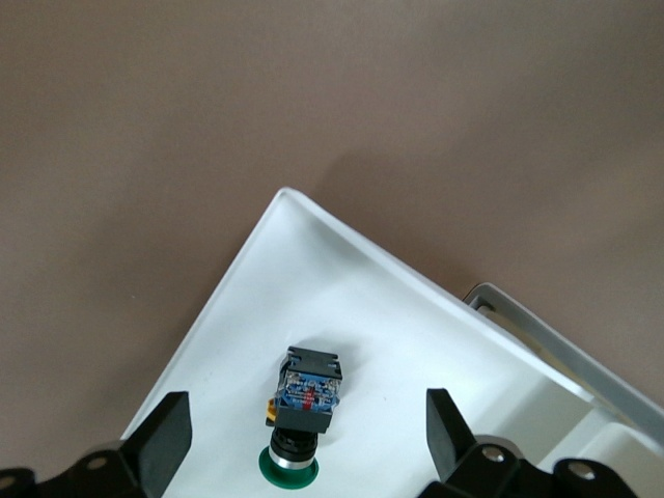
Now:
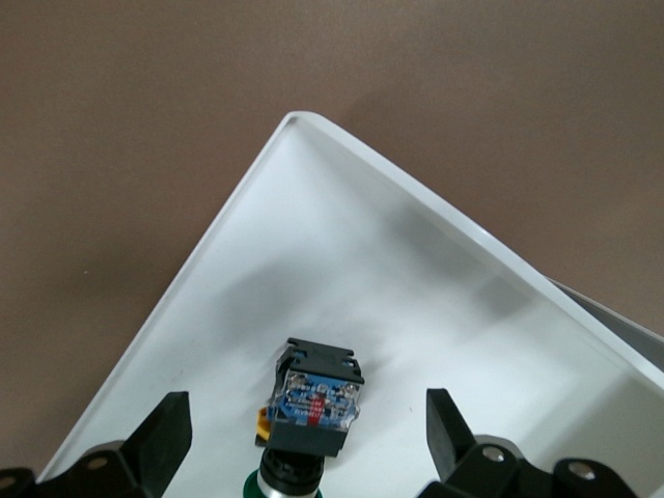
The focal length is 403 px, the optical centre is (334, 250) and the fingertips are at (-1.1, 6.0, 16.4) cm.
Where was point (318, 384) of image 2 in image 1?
[309, 380]
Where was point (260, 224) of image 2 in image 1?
[264, 266]
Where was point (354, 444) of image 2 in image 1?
[342, 425]
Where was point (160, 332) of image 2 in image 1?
[194, 345]
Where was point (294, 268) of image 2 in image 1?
[290, 296]
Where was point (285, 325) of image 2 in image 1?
[286, 337]
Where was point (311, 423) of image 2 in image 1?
[305, 409]
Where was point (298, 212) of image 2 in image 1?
[291, 256]
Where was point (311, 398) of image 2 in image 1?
[304, 391]
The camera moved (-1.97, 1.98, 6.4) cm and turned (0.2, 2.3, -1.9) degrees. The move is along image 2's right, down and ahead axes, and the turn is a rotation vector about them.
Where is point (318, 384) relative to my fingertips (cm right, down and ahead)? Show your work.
Match in image 1: (309, 380)
Lens distortion: small
Corrected for the turn = (309, 380) rotated by (-0.2, -2.3, 1.9) degrees = (288, 381)
Disparity in x = 288 - 318 = -30 px
Pixels from centre = 288 - 334 = -46 px
Depth = (focal length * move right - pixels from centre * move ahead) / disparity = (403 * (-1.97) - (-46) * 6.4) / (-30) = (-793.91 - (-294.4)) / (-30) = -499.51 / (-30) = 16.7 cm
Right of the camera = (x - centre x) * depth / focal length = (318 - 334) * 16.7 / 403 = -0.7 cm
Down from the camera = (y - centre y) * depth / focal length = (384 - 250) * 16.7 / 403 = 5.6 cm
From the fingertips = (right, down, depth) - fingertips = (-0.7, 5.6, 16.7) - (-1.1, 6.0, 16.4) = (0.4, -0.4, 0.3) cm
Would closing now pinch that exact spot? yes
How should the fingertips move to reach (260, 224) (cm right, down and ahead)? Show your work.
Match in image 1: (264, 266)
Lens distortion: small
Corrected for the turn = (264, 266) rotated by (-0.2, -2.3, 1.9) degrees = (247, 265)
Disparity in y = 265 - 224 = 41 px
Pixels from centre = 265 - 250 = 15 px
Depth = (focal length * move down - pixels from centre * move ahead) / disparity = (403 * 1.98 - 15 * 6.4) / 41 = (797.94 - 96) / 41 = 701.94 / 41 = 17.1 cm
Right of the camera = (x - centre x) * depth / focal length = (260 - 334) * 17.1 / 403 = -3.1 cm
Down from the camera = (y - centre y) * depth / focal length = (224 - 250) * 17.1 / 403 = -1.1 cm
From the fingertips = (right, down, depth) - fingertips = (-3.1, -1.1, 17.1) - (-1.1, 6.0, 16.4) = (-2.0, -7.1, 0.7) cm
Would closing now pinch that exact spot? no
